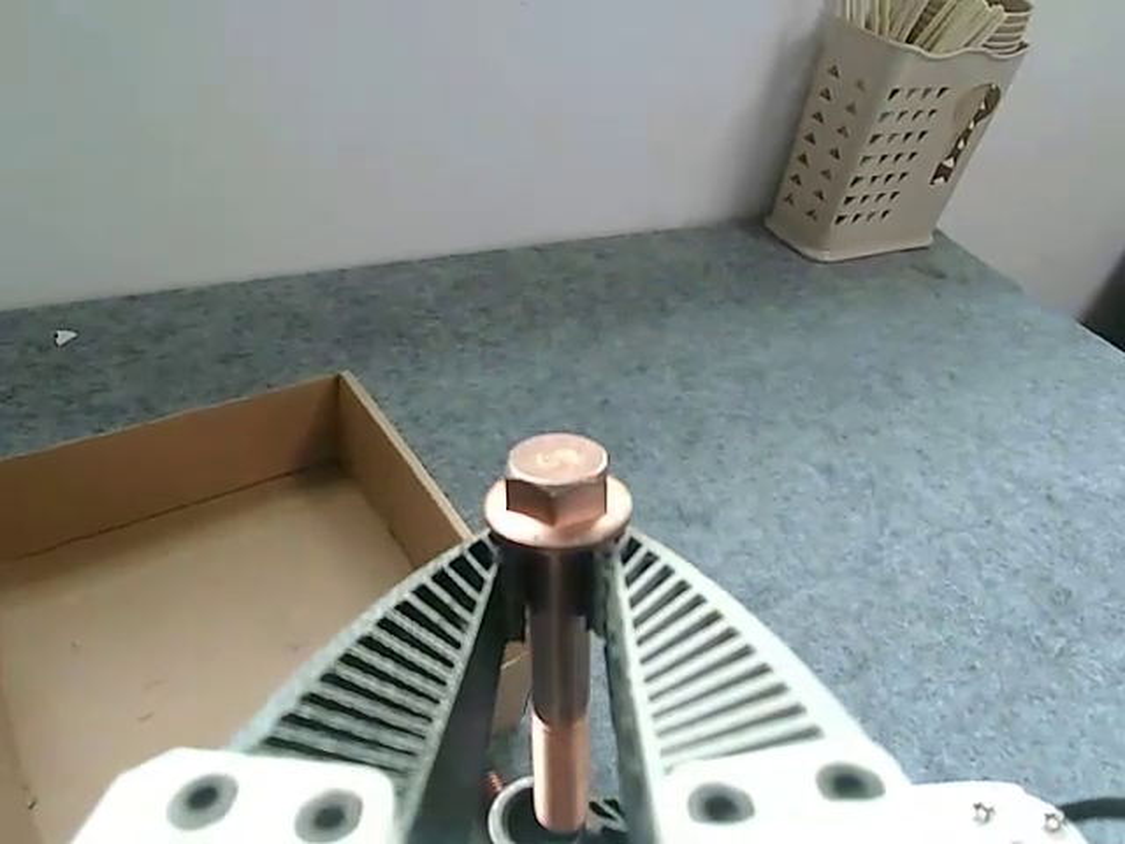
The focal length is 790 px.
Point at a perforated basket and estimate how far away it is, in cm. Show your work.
Location: (888, 132)
Edges: (858, 255), (923, 51)
Apparent size = √((923 - 858)² + (255 - 51)²) = 214 px
True size ≈ 15.7 cm
Distance from the camera = focal length · true size / apparent size = 790 · 15.7 / 214 = 58.0 cm
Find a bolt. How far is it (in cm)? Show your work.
Location: (558, 484)
Edges: (505, 480), (607, 480)
Apparent size = 607 - 505 = 102 px
True size ≈ 1.5 cm
Distance from the camera = focal length · true size / apparent size = 790 · 1.5 / 102 = 11.6 cm
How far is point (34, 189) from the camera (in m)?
0.382
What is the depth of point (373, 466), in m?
0.338
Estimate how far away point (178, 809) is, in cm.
7.2
